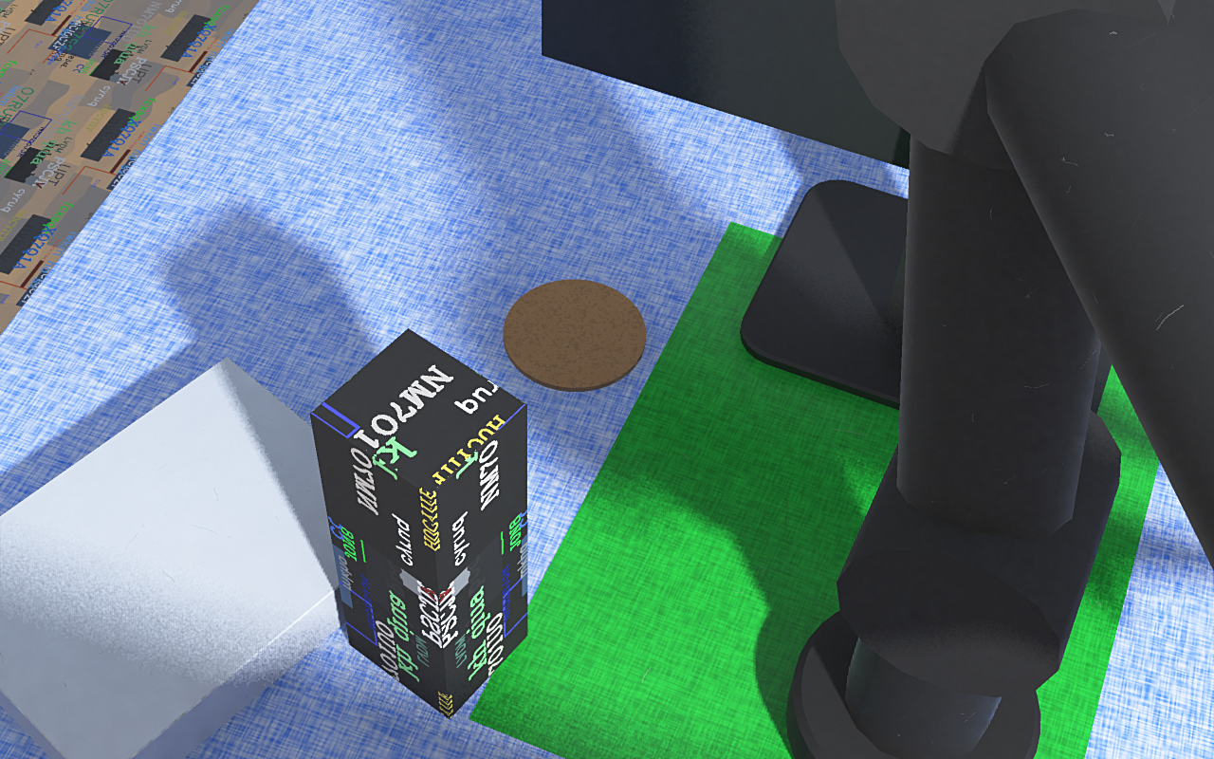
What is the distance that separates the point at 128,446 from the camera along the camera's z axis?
900mm

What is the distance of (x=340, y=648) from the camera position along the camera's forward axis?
2.846 ft

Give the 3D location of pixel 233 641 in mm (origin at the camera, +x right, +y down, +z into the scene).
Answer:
(-189, 133, 826)

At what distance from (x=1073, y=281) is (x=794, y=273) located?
58.1 centimetres

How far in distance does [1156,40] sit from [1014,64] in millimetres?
40

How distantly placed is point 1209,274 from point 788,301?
611 millimetres

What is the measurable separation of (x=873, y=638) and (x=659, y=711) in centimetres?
18.1

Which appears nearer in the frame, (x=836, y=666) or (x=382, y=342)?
(x=836, y=666)

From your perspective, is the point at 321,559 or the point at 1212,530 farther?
the point at 321,559

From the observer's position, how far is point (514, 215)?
42.32 inches

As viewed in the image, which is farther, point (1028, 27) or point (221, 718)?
point (221, 718)

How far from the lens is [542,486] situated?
93.9cm

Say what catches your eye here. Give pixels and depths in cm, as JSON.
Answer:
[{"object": "coaster", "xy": [574, 335], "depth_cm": 100.6}]

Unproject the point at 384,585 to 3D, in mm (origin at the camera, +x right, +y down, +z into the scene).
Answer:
(-107, 99, 783)

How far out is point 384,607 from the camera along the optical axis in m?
0.80

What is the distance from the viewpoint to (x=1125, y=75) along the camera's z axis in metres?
0.43

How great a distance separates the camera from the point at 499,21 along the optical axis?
1.20 metres

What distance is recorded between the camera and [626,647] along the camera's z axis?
0.87m
